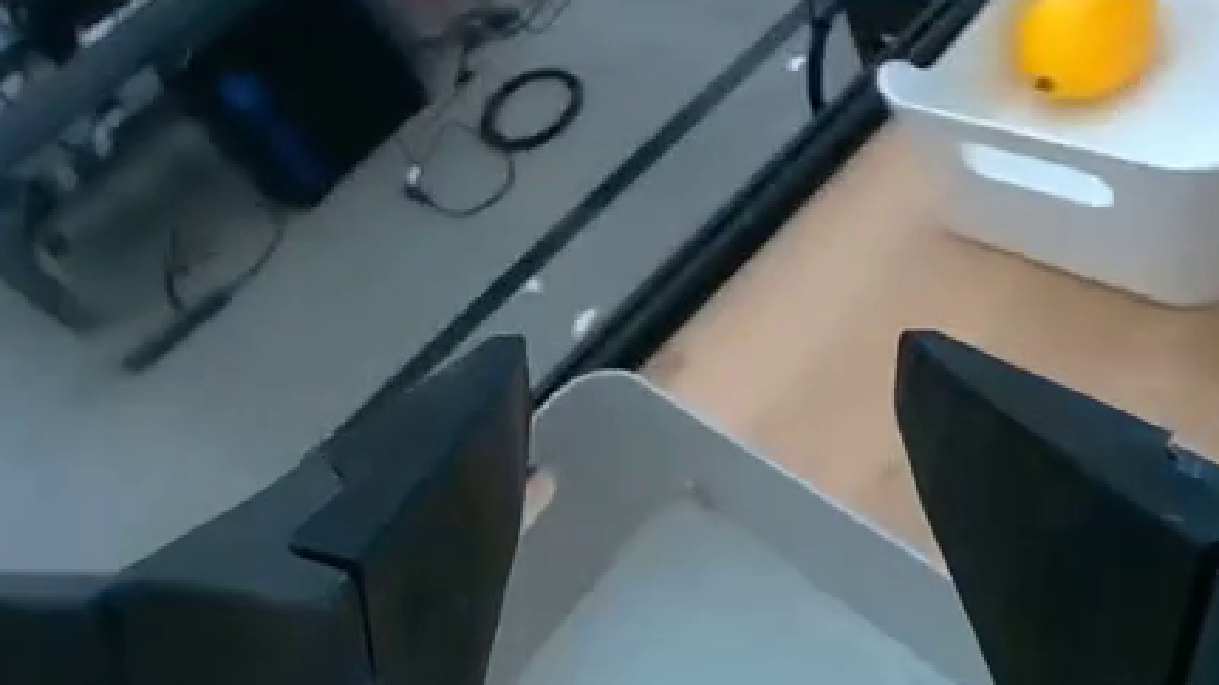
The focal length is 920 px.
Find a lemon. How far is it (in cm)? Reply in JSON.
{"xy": [1084, 35], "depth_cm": 38.5}
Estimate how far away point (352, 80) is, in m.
2.32
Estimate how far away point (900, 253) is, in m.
0.40
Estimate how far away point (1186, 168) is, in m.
0.28
